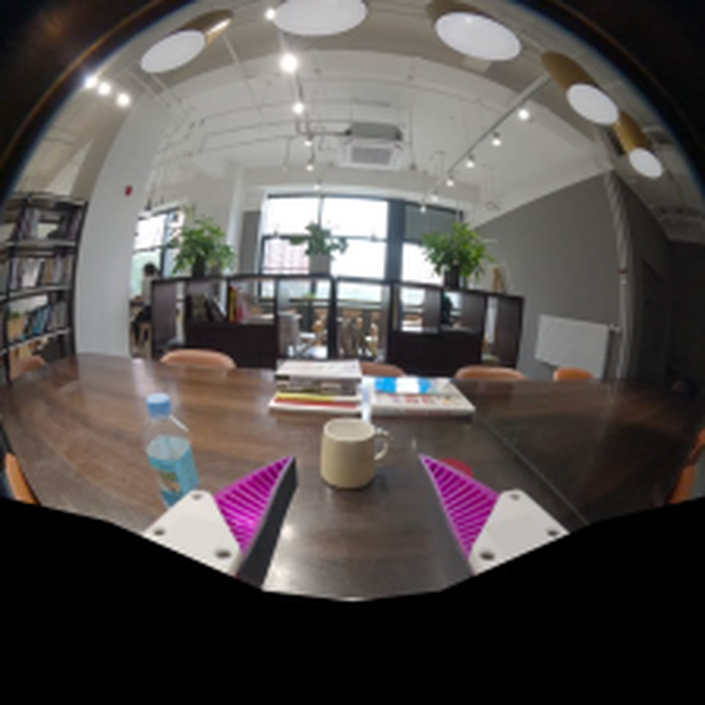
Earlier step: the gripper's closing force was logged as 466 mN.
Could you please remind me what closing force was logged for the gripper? The logged closing force was 466 mN.
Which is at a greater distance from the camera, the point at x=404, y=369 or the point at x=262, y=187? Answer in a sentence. The point at x=262, y=187 is farther.
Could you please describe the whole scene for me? A gripper with two magenta ribbed fingers is held over a dark wooden table in a bright, office-like room. Several objects, including a mug, a plastic bottle and some books, are on the table. Behind it are chairs, a low dark shelf unit topped with green plants, and large windows.
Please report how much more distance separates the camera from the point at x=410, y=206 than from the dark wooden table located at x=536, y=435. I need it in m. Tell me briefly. Close to 5.33 metres.
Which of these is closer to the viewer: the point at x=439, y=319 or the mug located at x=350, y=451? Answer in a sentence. Pretty sure it's the mug located at x=350, y=451.
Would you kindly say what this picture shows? It shows a wide-angle view of a two-fingered gripper facing a beige mug on a dark wooden table, with books and a bottle nearby.
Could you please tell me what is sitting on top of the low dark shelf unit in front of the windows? Potted green plants
